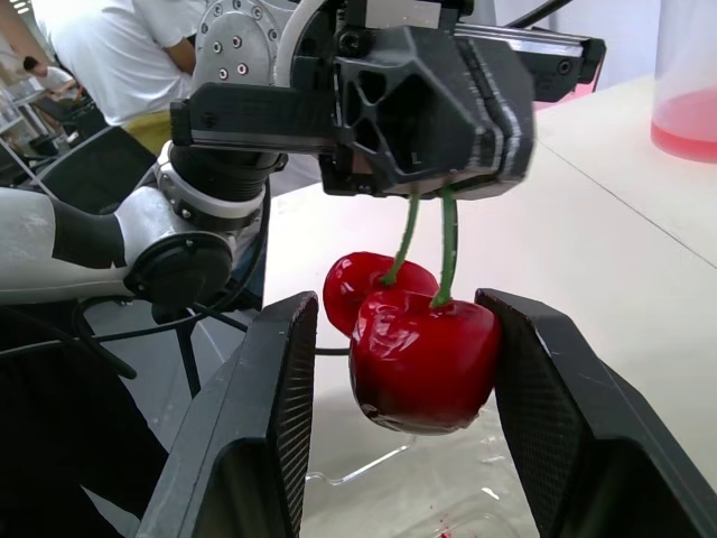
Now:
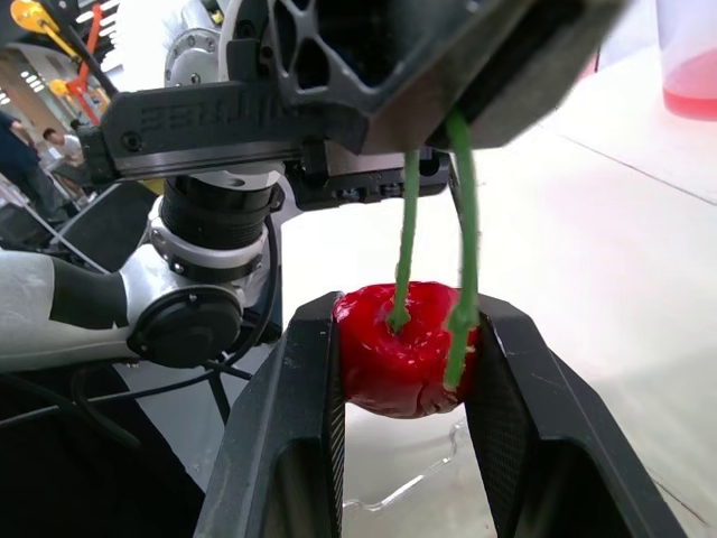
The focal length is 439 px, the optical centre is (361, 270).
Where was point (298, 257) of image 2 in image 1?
[284, 233]
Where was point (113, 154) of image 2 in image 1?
moved
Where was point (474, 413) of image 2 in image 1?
on the gripper
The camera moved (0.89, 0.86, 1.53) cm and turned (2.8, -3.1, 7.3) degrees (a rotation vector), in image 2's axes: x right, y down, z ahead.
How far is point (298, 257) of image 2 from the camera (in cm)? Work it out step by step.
Same point in image 1: (284, 233)
Lens distortion: small
With the camera's turn undone = (284, 233) rotated by (-2.8, 3.1, -7.3) degrees = (306, 263)
Parallax in x = 306 - 298 = 8 px, too small to triangulate
Depth by eye: about 60.4 cm
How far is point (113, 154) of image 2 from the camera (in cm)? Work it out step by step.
Same point in image 1: it moved, so can't triangulate
Depth by eye: about 10.3 cm
